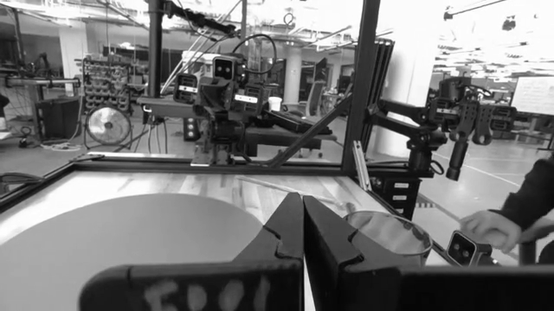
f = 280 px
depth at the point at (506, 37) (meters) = 3.45
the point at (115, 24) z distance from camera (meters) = 3.33
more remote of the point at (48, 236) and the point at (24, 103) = point at (24, 103)
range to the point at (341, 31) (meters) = 3.52
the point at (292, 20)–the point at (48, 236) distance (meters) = 3.66
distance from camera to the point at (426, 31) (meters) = 3.20
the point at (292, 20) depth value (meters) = 3.50
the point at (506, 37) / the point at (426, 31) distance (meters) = 1.16
